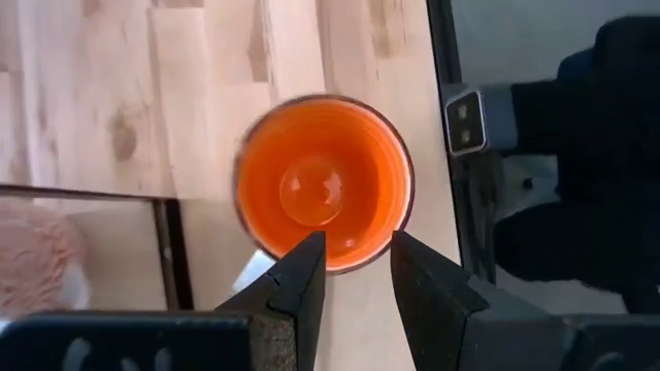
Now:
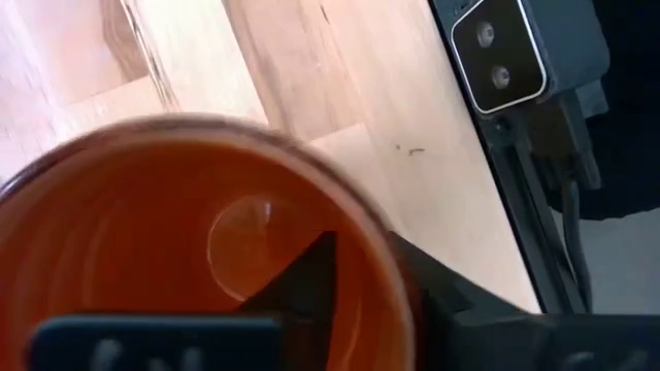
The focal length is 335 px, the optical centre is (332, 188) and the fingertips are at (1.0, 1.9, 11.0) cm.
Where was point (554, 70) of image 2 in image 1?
[489, 138]
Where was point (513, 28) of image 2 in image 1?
[475, 112]
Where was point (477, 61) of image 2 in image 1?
[456, 125]
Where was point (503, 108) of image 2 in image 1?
[464, 154]
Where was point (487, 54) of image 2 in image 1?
[461, 122]
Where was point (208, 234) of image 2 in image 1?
[285, 173]
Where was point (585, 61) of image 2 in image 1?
[504, 136]
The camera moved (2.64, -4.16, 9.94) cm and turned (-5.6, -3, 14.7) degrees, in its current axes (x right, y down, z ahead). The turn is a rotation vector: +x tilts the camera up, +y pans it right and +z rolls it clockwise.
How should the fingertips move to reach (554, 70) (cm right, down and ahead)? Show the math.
Same point in image 1: (489, 138)
Lens distortion: small
Without the rotation = (489, 138) rotated by (5.6, 3, -14.7) degrees = (492, 60)
Disparity in x = 492 - 554 = -62 px
Pixels from centre = 492 - 332 = 160 px
Depth = (focal length * move right - pixels from centre * move ahead) / disparity = (335 * 2.64 - 160 * 9.94) / (-62) = (884.4 - 1590.4) / (-62) = -706 / (-62) = 11.4 cm
Right of the camera = (x - centre x) * depth / focal length = (554 - 332) * 11.4 / 335 = 7.6 cm
Down from the camera = (y - centre y) * depth / focal length = (70 - 188) * 11.4 / 335 = -4.0 cm
From the fingertips = (right, down, depth) - fingertips = (7.6, -4.0, 11.4) - (1.0, 1.9, 11.0) = (6.6, -5.9, 0.4) cm
Between the fingers? no
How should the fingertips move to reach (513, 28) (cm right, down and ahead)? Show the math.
Same point in image 1: (475, 112)
Lens distortion: small
Without the rotation = (475, 112) rotated by (5.6, 3, -14.7) degrees = (471, 36)
Disparity in x = 471 - 513 = -42 px
Pixels from centre = 471 - 332 = 139 px
Depth = (focal length * move right - pixels from centre * move ahead) / disparity = (335 * 2.64 - 139 * 9.94) / (-42) = (884.4 - 1381.66) / (-42) = -497.26 / (-42) = 11.8 cm
Right of the camera = (x - centre x) * depth / focal length = (513 - 332) * 11.8 / 335 = 6.4 cm
Down from the camera = (y - centre y) * depth / focal length = (28 - 188) * 11.8 / 335 = -5.6 cm
From the fingertips = (right, down, depth) - fingertips = (6.4, -5.6, 11.8) - (1.0, 1.9, 11.0) = (5.4, -7.5, 0.8) cm
Between the fingers? no
